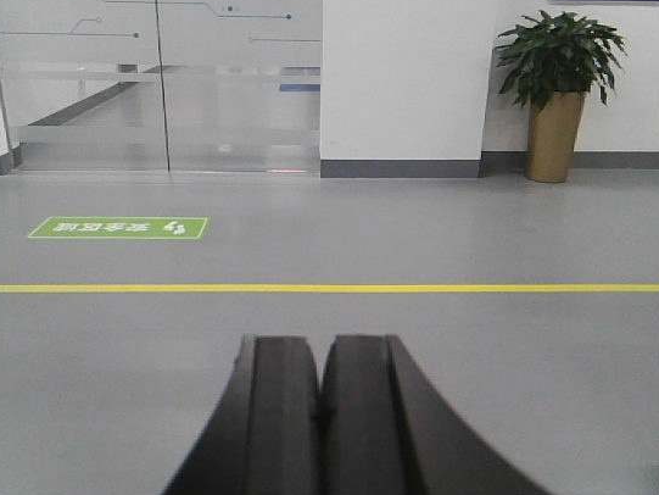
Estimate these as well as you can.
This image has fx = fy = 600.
the depth at point (398, 162), in m? Digits only.
3.51
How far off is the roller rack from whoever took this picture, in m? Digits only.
roller rack not visible
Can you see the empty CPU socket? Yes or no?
no
Is distance camera to the potted plant smaller than 2.5 m? Yes or no?
no
